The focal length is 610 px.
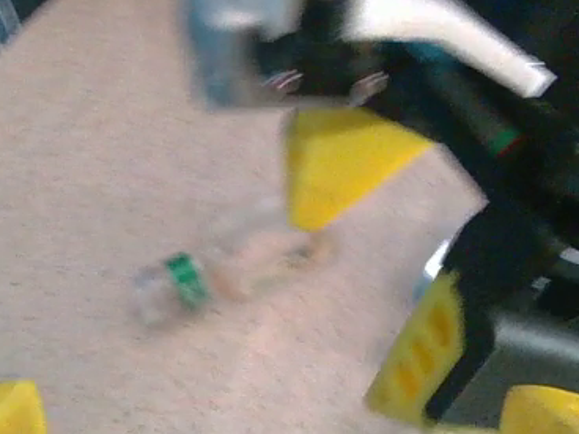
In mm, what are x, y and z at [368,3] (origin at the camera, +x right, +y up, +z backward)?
(16, 42, -120)

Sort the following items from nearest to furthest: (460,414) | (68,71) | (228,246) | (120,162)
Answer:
(460,414) → (228,246) → (120,162) → (68,71)

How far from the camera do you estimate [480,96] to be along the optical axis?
14.8cm

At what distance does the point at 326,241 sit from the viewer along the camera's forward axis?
47.9 cm

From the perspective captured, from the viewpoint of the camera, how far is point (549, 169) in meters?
0.131

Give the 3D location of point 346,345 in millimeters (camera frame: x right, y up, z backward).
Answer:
(42, -94, -456)

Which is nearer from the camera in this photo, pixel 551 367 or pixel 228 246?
pixel 551 367

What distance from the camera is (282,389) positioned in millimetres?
436

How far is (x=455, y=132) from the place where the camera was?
5.85 inches

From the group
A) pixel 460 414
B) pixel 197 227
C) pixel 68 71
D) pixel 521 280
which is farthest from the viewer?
pixel 68 71

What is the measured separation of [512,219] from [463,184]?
0.431 metres

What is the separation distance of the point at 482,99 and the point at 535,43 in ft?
0.067

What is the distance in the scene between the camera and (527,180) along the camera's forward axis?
13.9 cm

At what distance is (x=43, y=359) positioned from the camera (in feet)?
1.481

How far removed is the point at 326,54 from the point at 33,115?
1.849ft

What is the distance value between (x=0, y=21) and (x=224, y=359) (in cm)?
48.6

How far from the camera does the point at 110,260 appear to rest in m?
0.505

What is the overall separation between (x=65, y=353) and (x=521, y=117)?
0.405 m

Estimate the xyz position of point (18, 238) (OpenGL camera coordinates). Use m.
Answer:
(-0.235, -0.018, -0.520)

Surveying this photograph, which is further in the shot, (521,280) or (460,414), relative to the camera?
(460,414)

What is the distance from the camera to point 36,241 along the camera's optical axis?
517 millimetres

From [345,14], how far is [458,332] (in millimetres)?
76

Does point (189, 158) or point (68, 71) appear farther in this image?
point (68, 71)
